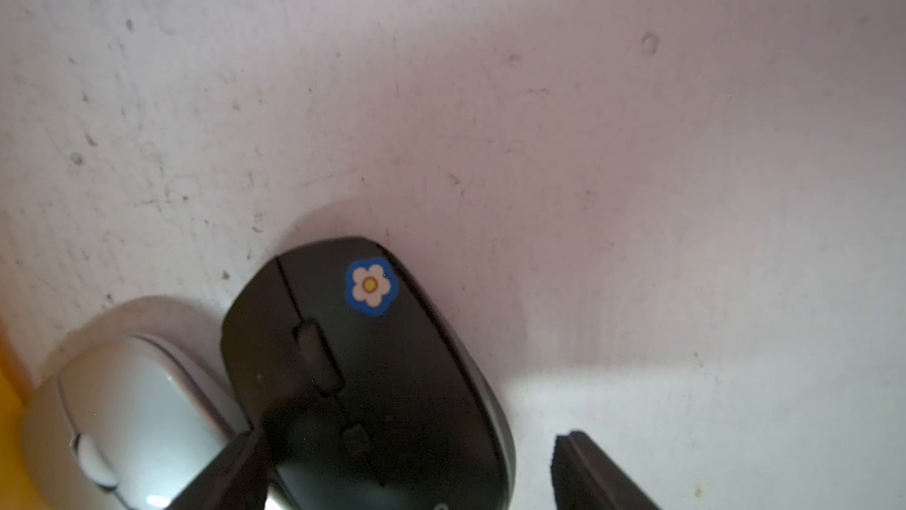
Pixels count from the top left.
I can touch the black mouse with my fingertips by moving 0.02 m left, 0.02 m up and 0.00 m forward.
